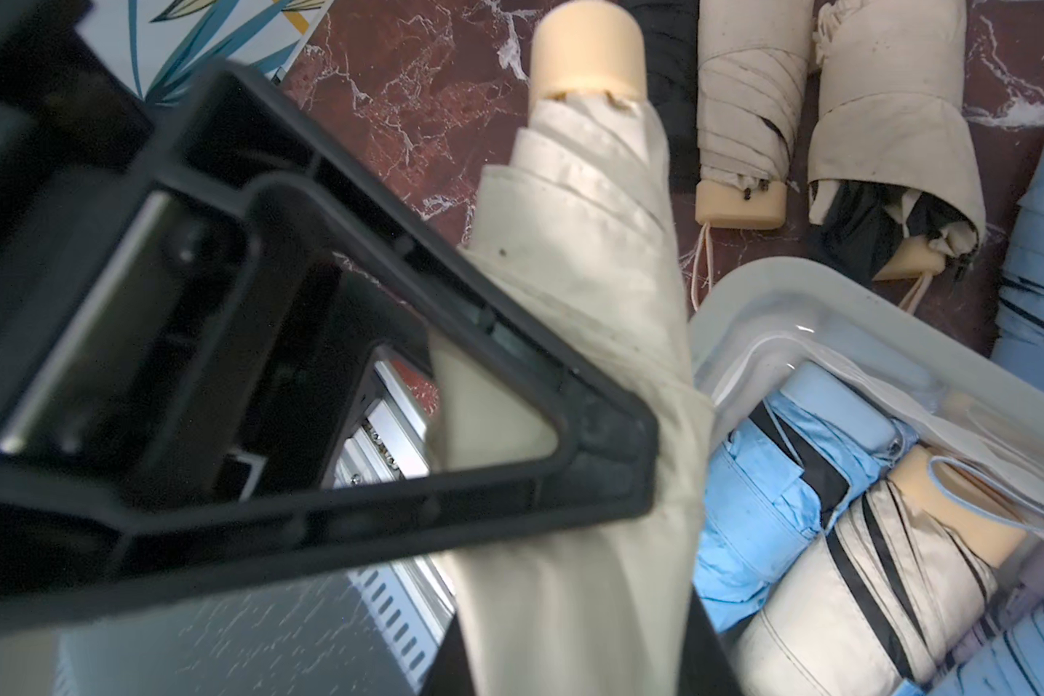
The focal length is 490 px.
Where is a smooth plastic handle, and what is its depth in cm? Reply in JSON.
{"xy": [589, 50], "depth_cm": 9.1}
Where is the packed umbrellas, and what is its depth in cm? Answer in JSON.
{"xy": [870, 586], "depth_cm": 23.5}
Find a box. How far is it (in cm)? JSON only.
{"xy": [756, 305], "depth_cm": 18.5}
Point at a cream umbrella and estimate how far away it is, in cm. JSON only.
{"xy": [584, 284], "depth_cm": 7.7}
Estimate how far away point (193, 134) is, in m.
0.056
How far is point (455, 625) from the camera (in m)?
0.071
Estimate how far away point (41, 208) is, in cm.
5.1
